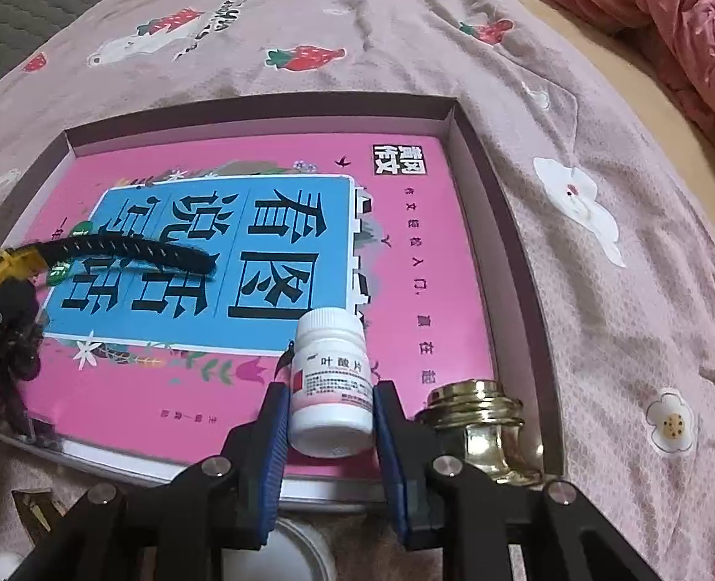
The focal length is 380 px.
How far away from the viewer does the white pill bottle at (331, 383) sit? 0.108 m
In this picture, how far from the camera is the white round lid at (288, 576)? 0.098 m
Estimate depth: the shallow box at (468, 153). 0.205 m
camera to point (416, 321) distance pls 0.160 m
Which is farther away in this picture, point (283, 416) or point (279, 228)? point (279, 228)
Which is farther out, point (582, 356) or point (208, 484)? point (582, 356)
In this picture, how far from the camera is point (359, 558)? 0.107 m
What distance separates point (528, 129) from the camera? 0.266 m
